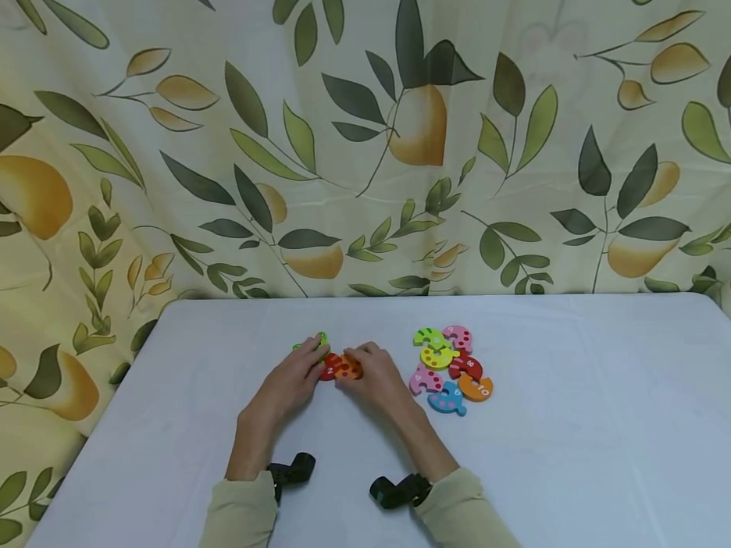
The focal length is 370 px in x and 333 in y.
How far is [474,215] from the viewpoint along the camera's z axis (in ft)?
1.90

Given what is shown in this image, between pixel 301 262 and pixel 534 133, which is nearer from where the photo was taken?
pixel 534 133

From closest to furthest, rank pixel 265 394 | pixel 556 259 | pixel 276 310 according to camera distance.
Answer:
pixel 265 394 < pixel 556 259 < pixel 276 310

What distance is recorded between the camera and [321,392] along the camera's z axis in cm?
57.0

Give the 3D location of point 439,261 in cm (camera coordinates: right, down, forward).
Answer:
(12.5, -2.3, 62.6)

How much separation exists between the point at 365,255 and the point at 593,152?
0.36m

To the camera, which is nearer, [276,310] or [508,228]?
[508,228]

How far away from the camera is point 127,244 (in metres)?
0.61

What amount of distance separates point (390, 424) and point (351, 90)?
44.7cm

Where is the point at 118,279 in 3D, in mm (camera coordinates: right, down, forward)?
(-397, 9, 604)

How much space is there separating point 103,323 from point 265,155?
0.36 m

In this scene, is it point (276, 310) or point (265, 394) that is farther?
point (276, 310)

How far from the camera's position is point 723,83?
420mm

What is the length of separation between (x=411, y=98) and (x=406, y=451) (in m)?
0.47

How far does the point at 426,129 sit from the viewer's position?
1.616 feet

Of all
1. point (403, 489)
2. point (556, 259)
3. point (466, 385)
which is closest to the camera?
point (403, 489)

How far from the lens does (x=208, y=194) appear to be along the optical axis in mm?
559

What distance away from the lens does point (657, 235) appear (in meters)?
0.57

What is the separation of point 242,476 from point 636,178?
0.65m

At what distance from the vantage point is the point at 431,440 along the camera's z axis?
445mm

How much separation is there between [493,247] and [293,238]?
0.33m

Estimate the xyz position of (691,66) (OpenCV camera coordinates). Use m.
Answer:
(0.358, -0.253, 0.410)

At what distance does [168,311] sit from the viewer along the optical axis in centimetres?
71.1
